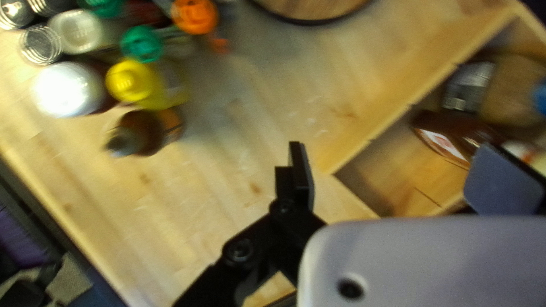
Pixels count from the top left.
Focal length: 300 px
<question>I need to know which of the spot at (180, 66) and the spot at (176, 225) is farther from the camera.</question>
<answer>the spot at (176, 225)</answer>
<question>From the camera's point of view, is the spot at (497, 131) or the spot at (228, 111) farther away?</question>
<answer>the spot at (228, 111)</answer>
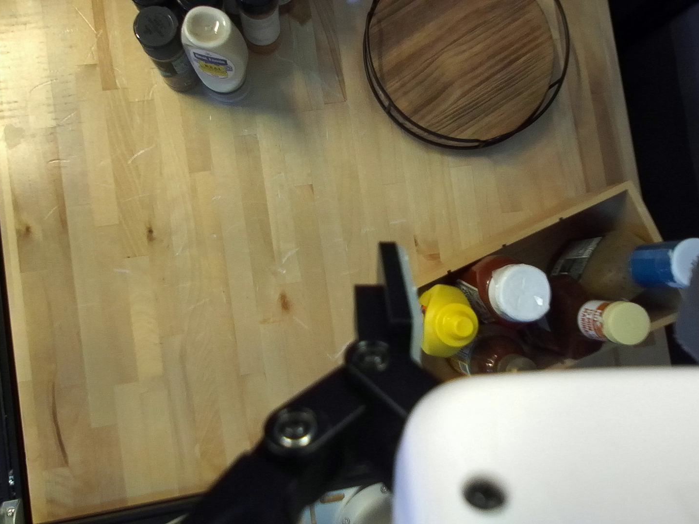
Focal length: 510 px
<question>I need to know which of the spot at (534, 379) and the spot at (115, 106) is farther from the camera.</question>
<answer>the spot at (115, 106)</answer>
